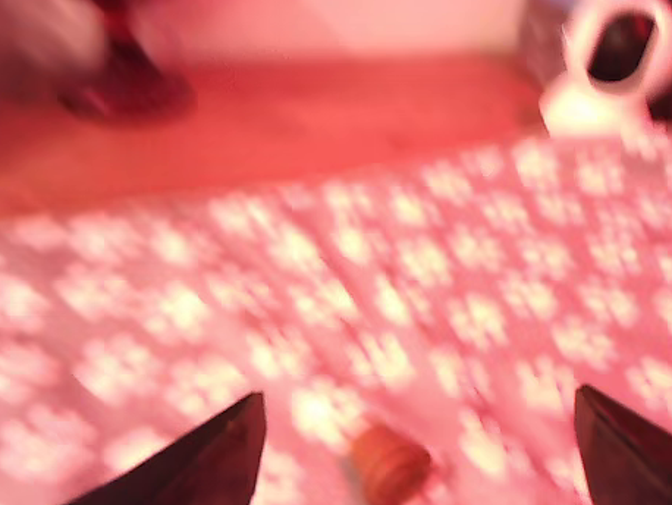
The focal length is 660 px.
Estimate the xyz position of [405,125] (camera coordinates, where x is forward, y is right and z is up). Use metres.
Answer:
(0.514, 0.054, 0.099)

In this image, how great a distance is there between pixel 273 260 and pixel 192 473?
0.28 m

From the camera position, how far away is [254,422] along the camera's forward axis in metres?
0.12

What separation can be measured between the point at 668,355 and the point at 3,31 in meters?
0.49

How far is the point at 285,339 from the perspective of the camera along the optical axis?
32.8cm

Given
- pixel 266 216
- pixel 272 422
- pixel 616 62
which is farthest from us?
pixel 616 62

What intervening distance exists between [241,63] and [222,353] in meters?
0.33

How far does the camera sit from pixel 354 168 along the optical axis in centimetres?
46.0

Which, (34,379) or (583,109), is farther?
(583,109)

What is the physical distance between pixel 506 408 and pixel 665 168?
255 millimetres

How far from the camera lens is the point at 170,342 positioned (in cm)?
32.2

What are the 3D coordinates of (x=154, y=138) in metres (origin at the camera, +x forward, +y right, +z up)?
(0.469, -0.123, 0.078)

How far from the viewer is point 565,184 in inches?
18.12

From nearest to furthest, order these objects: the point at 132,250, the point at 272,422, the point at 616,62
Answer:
the point at 272,422 → the point at 132,250 → the point at 616,62

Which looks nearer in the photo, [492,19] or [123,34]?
[123,34]

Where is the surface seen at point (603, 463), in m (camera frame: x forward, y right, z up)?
(0.106, 0.044, -0.035)

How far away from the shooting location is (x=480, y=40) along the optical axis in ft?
2.11

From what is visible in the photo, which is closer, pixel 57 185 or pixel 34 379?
pixel 34 379

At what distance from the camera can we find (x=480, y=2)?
0.62 m

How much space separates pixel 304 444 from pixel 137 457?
67 mm

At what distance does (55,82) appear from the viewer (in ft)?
1.68

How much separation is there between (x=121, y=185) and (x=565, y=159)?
11.99 inches

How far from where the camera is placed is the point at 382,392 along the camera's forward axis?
1.000 feet
